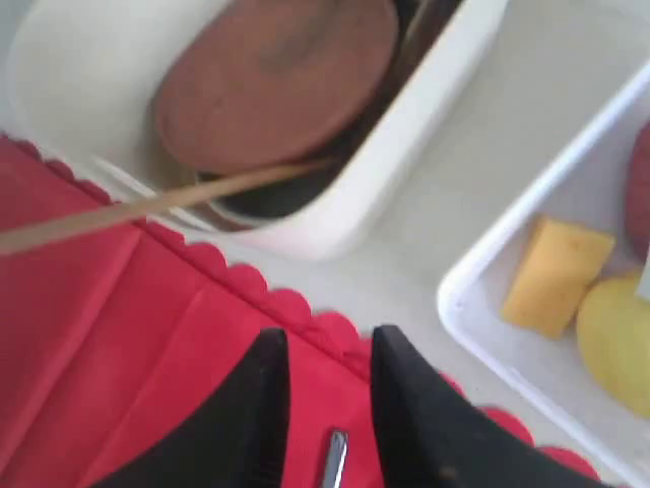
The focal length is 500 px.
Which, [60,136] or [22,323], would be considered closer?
[60,136]

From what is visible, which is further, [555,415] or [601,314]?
[555,415]

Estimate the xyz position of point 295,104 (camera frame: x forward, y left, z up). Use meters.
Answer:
(0.256, 0.014, 0.061)

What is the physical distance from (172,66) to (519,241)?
23.5 centimetres

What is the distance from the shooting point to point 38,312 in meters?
0.35

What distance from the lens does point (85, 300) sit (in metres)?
0.35

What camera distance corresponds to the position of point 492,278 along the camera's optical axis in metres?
0.29

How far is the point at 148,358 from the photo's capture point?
32.8 cm

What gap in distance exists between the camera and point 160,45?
30.5cm

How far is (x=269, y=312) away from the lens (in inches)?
12.50

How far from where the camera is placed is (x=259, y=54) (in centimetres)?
29.4

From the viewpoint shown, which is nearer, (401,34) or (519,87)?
(401,34)

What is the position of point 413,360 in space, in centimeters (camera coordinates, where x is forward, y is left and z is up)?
(9.8, -1.8, -2.6)

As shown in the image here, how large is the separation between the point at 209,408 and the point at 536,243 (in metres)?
0.21

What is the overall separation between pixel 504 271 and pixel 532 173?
0.06 metres

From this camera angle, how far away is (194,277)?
1.088 ft

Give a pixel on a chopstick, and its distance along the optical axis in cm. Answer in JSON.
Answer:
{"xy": [153, 208], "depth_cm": 19.2}

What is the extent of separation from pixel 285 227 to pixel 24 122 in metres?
0.12

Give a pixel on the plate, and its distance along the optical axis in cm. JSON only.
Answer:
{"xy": [275, 76], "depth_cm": 27.6}
